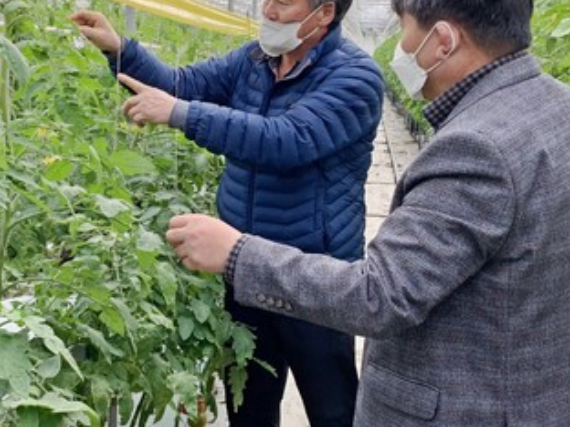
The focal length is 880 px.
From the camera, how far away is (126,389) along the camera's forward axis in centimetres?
161

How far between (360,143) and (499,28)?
86 cm

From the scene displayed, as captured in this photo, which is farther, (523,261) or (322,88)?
(322,88)

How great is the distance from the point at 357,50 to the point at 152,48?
9.62 feet

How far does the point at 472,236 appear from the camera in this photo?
1.31 m

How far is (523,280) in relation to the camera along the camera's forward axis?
4.48 feet

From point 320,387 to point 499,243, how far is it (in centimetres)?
106

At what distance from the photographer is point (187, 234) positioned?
57.4 inches

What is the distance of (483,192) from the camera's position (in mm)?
1300

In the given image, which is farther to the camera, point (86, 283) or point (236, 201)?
point (236, 201)

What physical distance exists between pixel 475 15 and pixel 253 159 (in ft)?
2.64

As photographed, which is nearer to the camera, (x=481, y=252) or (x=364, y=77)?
(x=481, y=252)

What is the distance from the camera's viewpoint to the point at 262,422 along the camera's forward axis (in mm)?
2418

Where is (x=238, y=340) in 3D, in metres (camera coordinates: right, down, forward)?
(-0.11, 0.29, 2.05)

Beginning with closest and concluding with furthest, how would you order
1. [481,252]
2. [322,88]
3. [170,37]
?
[481,252] → [322,88] → [170,37]

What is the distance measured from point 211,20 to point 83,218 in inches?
173

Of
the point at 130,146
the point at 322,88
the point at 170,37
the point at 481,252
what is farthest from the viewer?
the point at 170,37

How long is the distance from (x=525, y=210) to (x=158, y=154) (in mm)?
1527

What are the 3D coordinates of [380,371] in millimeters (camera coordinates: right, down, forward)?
(158, 263, 1524)

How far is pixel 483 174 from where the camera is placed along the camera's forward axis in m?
1.30

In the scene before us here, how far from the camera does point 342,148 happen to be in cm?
218

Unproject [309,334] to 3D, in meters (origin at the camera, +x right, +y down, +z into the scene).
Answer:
(0.06, 0.30, 2.22)

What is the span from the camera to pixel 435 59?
142 cm
